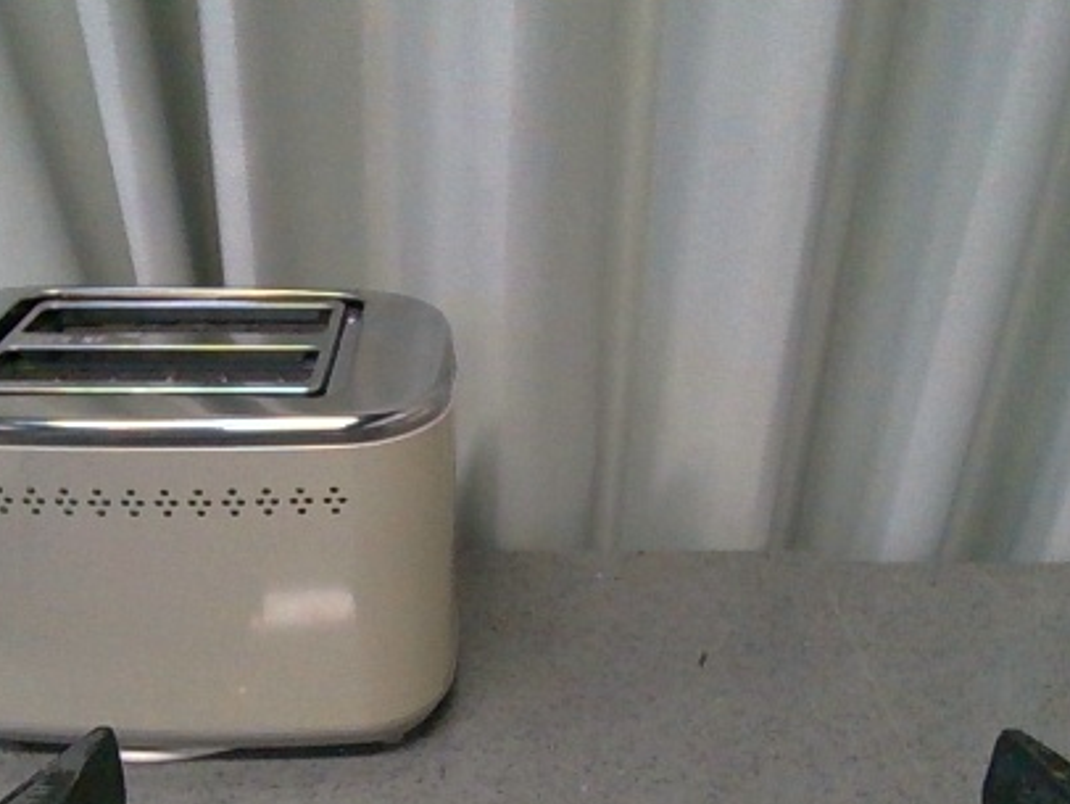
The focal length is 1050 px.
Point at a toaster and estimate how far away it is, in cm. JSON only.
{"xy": [167, 502], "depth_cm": 41.4}
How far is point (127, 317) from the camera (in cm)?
50.3
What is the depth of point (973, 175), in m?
0.543
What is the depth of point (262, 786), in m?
0.482
